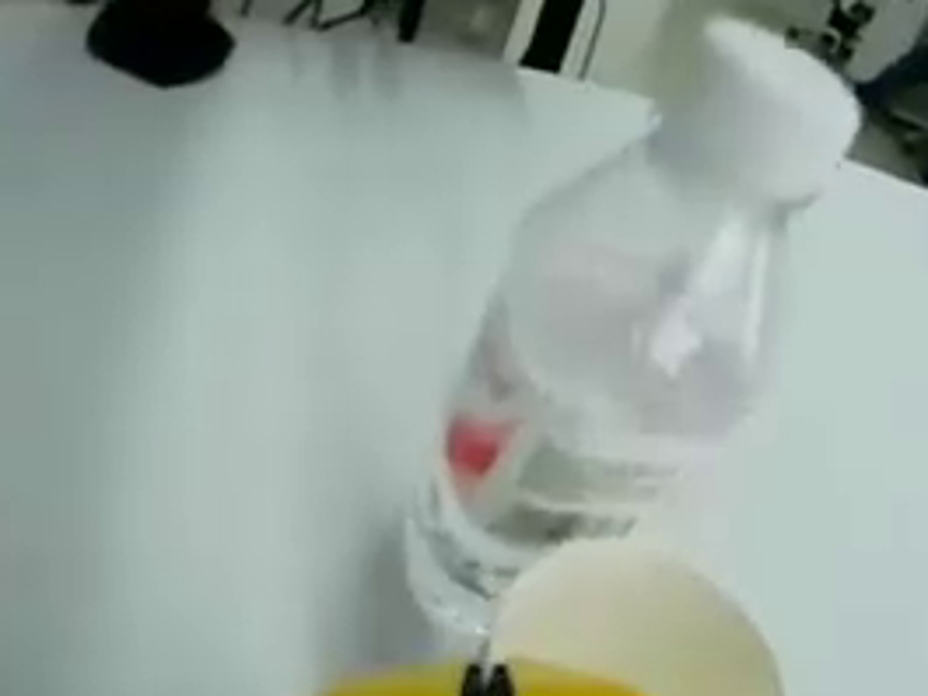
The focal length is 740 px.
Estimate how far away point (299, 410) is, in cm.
25.0
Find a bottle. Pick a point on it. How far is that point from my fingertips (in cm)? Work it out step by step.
Where the fingertips would meet: pixel (540, 639), depth ≈ 12.8 cm
Bottle: pixel (614, 365), depth ≈ 13.2 cm
Forward = object depth - fingertip depth = 13.2 - 12.8 = 0.4 cm
Right of the fingertips ≈ 1.3 cm
Down from the fingertips ≈ -5.1 cm
Straight-line distance = sqrt(forward^2 + right^2 + down^2) = sqrt(0.4^2 + 1.3^2 + (-5.1)^2) = 5.3 cm
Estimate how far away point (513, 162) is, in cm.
40.8
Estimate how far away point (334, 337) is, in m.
0.278
